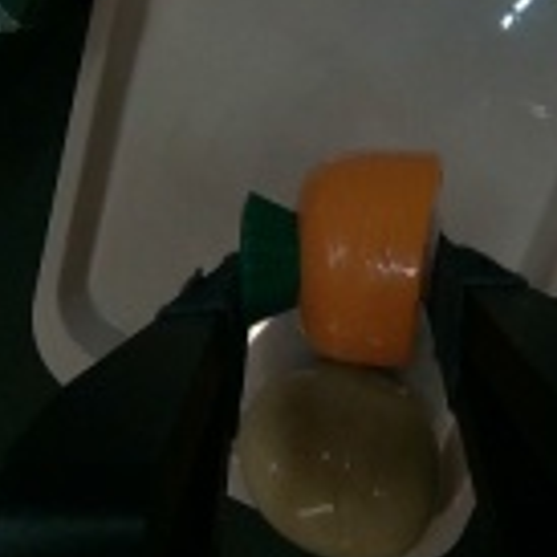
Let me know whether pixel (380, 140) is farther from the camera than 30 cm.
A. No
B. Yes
A.
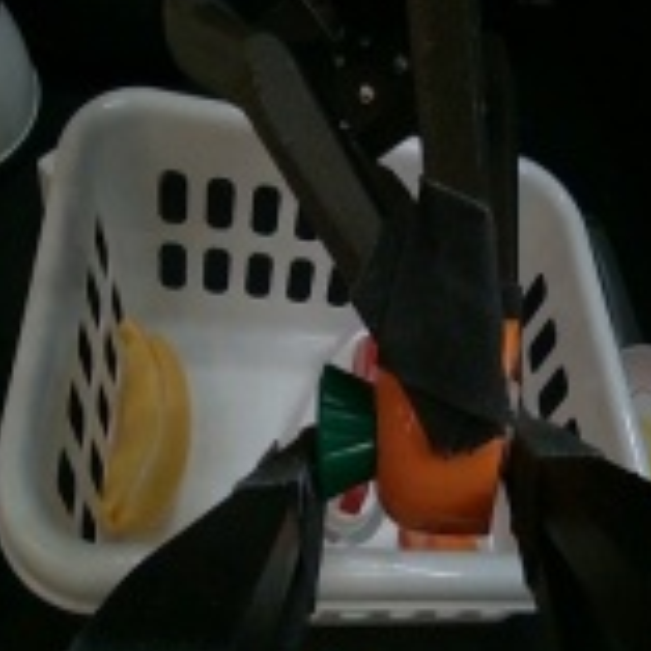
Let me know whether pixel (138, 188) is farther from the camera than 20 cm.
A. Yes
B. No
A.
